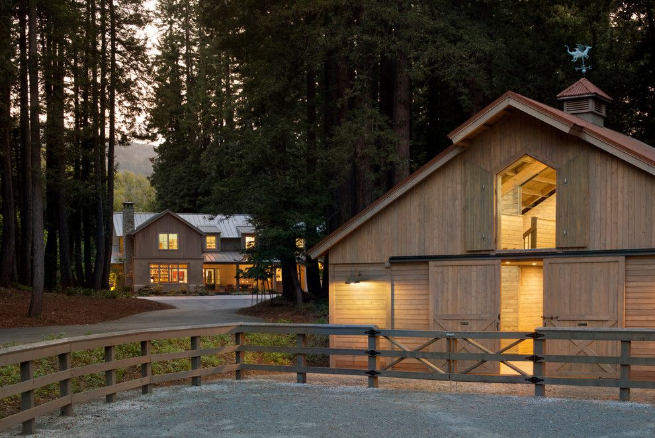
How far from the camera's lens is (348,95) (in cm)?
2620

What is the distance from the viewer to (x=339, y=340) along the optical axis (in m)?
18.9

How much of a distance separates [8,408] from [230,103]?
72.9 ft

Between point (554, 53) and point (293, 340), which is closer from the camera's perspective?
point (293, 340)

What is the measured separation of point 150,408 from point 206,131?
2701cm

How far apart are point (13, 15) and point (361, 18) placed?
1496cm

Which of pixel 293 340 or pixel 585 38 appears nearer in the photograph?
pixel 293 340

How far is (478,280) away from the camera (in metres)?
17.0

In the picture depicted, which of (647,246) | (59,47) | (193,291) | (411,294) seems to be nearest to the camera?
(647,246)

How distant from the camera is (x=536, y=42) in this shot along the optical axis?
98.9ft

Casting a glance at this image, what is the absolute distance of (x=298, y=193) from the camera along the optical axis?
31.8 m

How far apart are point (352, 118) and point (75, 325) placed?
1139 centimetres

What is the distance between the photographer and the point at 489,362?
56.6 ft

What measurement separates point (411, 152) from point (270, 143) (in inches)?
297

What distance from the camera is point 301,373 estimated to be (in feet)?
44.3

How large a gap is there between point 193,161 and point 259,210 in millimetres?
34879

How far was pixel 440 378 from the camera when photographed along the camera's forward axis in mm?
12492

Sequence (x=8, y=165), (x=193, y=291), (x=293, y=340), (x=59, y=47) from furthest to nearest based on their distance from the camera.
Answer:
(x=193, y=291)
(x=8, y=165)
(x=59, y=47)
(x=293, y=340)

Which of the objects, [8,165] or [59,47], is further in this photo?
[8,165]

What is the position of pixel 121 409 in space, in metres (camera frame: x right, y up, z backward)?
(-2.92, -2.71, -10.85)

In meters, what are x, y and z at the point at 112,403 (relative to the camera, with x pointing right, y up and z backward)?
(-3.17, -2.72, -11.27)

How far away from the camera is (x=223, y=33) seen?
31547 mm

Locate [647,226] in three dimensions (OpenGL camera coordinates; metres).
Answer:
(6.22, -0.15, -14.88)
